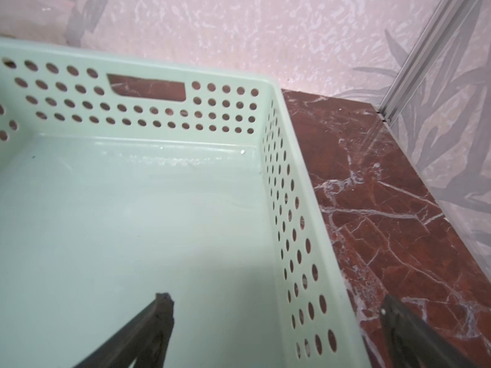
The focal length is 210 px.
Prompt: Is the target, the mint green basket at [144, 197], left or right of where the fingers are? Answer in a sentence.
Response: For alignment with the mint green basket, the direction of travel is left.

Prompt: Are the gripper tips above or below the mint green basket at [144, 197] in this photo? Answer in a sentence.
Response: In the photo, the gripper tips are below the mint green basket at [144, 197].

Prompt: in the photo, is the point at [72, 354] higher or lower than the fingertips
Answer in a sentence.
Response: In the photo, the point at [72, 354] appears lower than the fingertips.

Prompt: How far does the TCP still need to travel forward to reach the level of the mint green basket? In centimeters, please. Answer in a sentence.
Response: For the fingertips to be even with the mint green basket, the arm must advance 10.4 centimeters.

